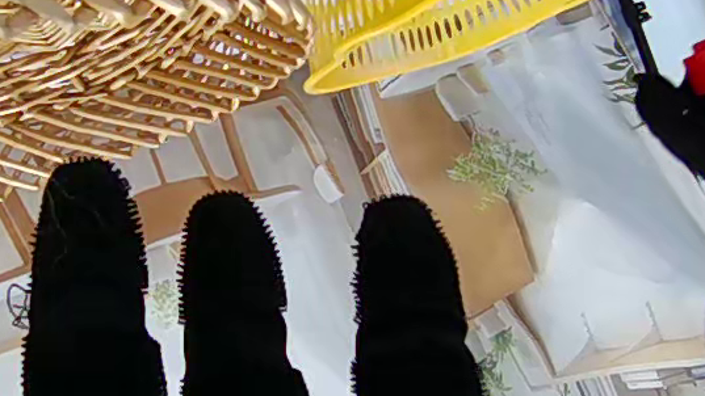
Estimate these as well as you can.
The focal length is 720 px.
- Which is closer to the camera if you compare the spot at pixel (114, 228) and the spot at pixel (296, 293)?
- The spot at pixel (114, 228)
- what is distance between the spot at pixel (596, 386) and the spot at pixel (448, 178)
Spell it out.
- Fifteen inches
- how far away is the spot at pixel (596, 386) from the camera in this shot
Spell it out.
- Forty-five inches
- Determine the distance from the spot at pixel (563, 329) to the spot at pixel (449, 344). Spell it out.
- Forty-two inches
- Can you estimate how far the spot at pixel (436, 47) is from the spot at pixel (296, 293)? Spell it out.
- Eighteen inches
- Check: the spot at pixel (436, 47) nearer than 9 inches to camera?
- No
